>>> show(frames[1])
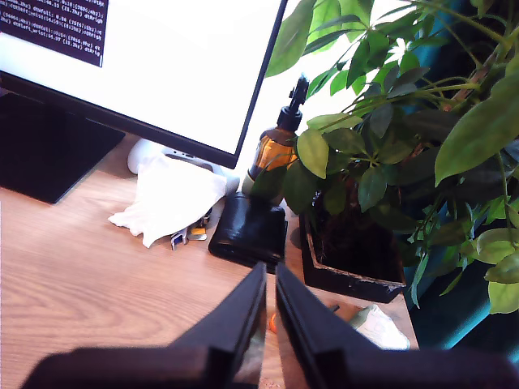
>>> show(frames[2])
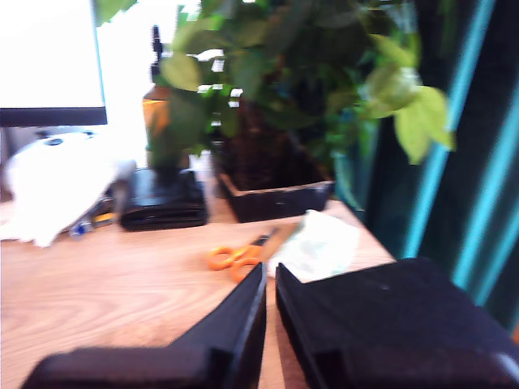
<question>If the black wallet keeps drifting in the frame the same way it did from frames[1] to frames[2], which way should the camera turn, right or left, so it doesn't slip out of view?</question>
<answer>Left.</answer>
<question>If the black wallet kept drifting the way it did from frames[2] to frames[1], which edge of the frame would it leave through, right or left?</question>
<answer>Right.</answer>
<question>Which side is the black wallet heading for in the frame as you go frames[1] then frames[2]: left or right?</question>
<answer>Left.</answer>
